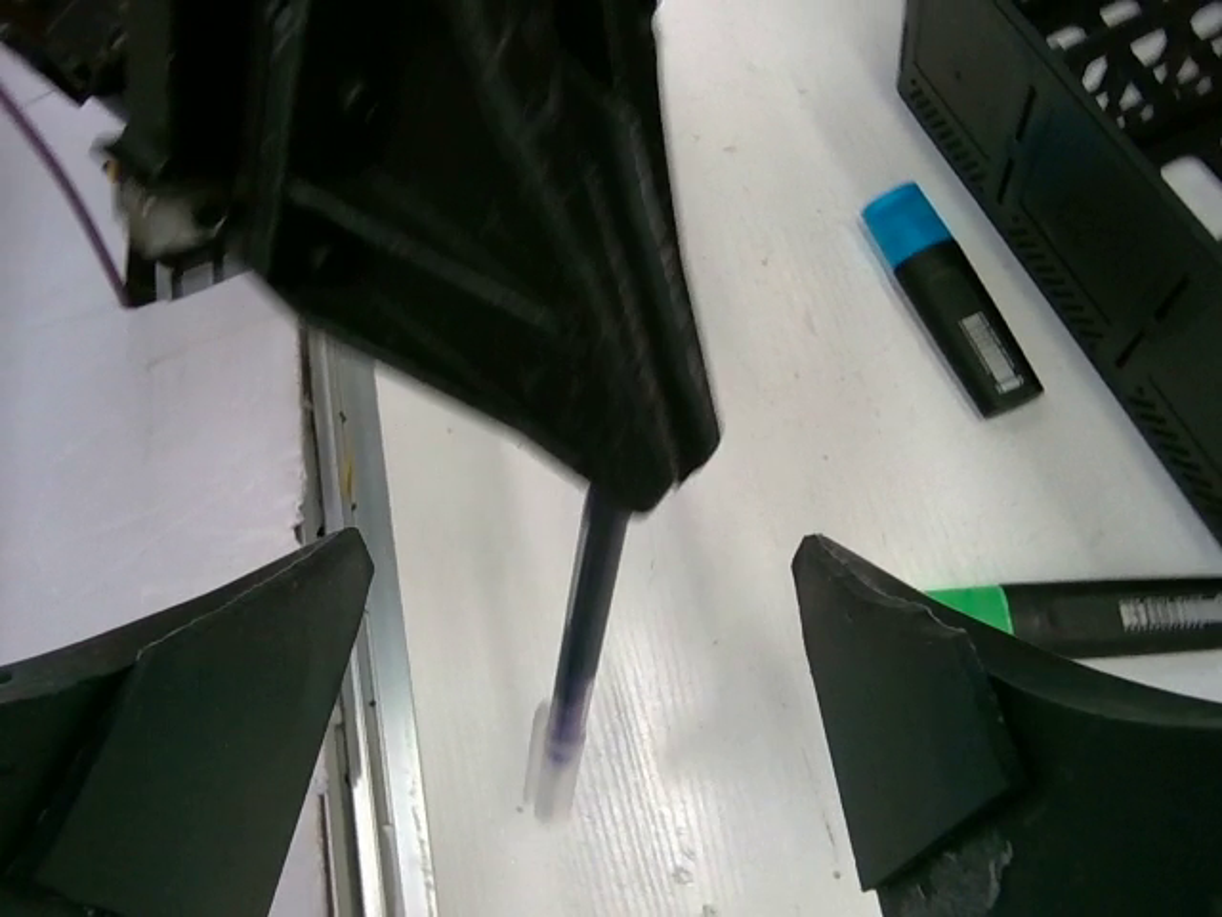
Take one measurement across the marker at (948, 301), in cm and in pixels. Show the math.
True size: about 2.6 cm
Edges: (920, 319), (980, 283)
Size in the image = sqrt((980 - 920)^2 + (319 - 283)^2) = 70 px
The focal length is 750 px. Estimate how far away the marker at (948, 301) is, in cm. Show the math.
Distance from the camera = focal length * true size / size in the image = 750 * 2.6 / 70 = 27.9 cm
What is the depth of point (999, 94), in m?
0.27
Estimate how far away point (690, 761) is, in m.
0.28
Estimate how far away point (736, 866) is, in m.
0.27
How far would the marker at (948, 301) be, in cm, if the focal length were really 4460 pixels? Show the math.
Distance from the camera = focal length * true size / size in the image = 4460 * 2.6 / 70 = 165.7 cm
